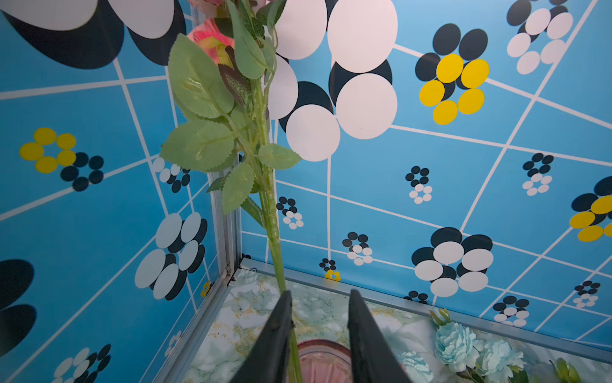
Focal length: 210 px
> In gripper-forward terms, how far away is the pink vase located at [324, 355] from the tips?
Around 3.5 centimetres forward.
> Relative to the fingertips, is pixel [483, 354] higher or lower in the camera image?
Pixel [483, 354] is lower in the camera image.
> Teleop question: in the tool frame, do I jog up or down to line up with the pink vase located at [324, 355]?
Shift down.
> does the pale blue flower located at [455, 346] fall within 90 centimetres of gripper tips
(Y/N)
Y
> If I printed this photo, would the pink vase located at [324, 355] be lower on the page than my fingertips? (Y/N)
Y.
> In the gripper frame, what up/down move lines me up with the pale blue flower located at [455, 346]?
You'd move 30.5 centimetres down.
